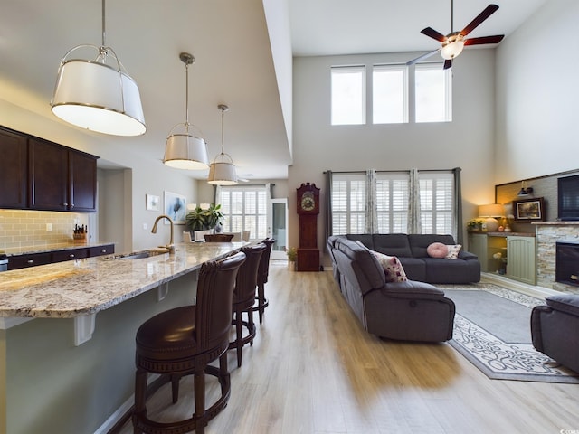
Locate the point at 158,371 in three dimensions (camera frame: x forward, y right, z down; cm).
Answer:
(117, -65, 77)

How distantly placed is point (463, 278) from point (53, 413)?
5.75m

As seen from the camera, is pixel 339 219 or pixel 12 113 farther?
pixel 339 219

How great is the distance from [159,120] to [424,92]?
635 centimetres

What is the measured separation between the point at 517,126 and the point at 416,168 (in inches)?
83.5

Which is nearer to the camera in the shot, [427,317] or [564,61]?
[427,317]

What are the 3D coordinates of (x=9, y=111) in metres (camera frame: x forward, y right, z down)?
(2.84, -3.38, -1.27)

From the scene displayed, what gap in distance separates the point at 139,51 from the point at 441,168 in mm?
6462

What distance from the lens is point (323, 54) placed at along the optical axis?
6.17 metres

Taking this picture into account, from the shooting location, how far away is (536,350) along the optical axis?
218cm

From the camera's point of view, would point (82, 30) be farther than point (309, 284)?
No

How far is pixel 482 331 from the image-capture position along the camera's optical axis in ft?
8.75

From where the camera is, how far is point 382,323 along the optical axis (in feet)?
7.98

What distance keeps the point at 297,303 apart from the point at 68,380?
2.74m

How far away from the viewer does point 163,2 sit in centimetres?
157

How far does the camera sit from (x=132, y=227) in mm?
4691

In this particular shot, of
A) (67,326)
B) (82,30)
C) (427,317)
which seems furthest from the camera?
(427,317)

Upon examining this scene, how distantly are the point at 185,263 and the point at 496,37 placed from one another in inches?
212

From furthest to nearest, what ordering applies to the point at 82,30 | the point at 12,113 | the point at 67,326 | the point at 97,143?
the point at 97,143 > the point at 12,113 > the point at 82,30 > the point at 67,326

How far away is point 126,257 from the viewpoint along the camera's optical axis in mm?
1993

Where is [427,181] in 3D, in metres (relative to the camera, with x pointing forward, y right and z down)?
(5.98, 3.51, -0.91)

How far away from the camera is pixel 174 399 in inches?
63.4

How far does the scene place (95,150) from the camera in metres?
3.91
